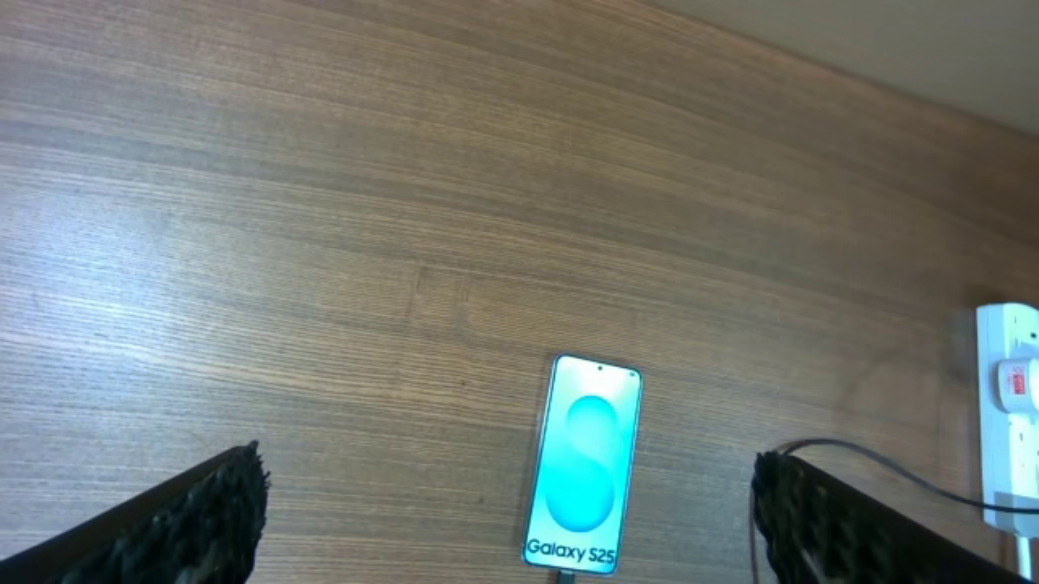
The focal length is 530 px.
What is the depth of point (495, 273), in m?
0.391
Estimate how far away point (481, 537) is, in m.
0.355
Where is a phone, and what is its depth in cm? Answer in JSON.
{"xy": [590, 427], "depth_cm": 38.0}
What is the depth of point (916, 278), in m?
0.499
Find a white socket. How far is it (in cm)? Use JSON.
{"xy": [1015, 386], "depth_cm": 45.2}
